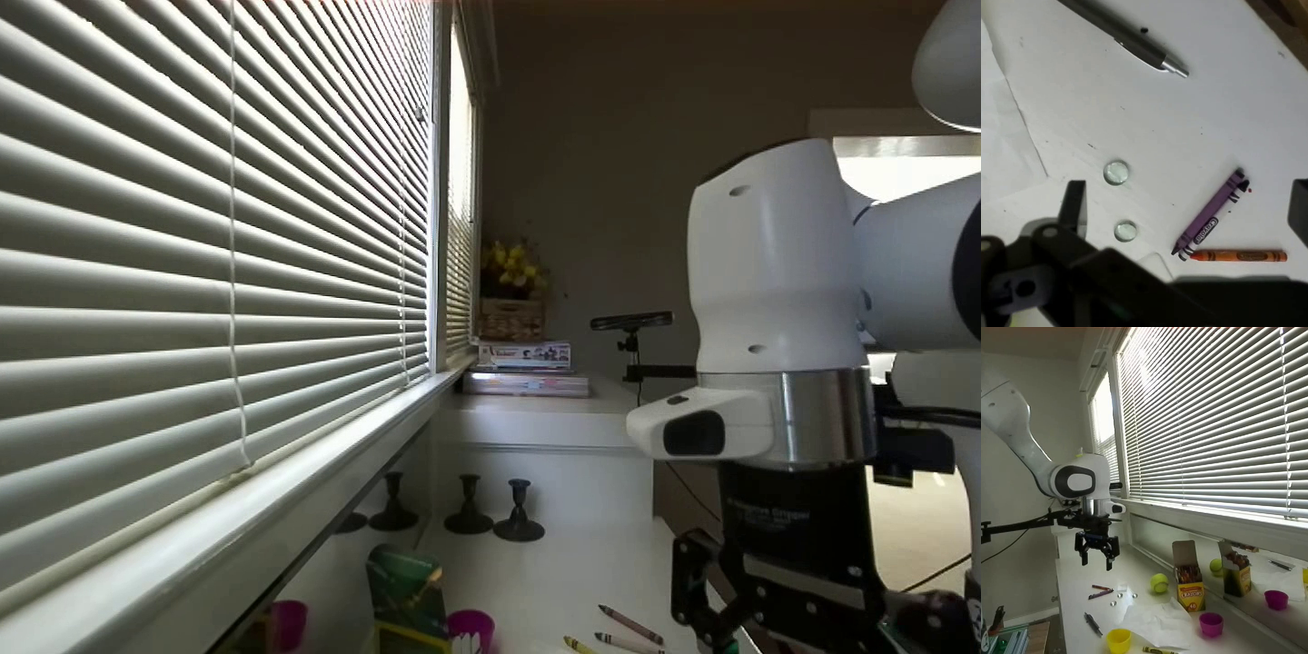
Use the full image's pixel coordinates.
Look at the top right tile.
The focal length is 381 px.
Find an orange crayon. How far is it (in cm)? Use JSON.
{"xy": [1240, 256], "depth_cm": 33.6}
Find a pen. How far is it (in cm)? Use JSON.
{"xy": [1111, 20], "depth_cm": 26.2}
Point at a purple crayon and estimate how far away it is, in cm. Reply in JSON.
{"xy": [1209, 210], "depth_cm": 31.8}
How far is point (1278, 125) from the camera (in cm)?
30.6
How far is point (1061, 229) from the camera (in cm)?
11.8
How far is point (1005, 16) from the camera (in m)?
0.260
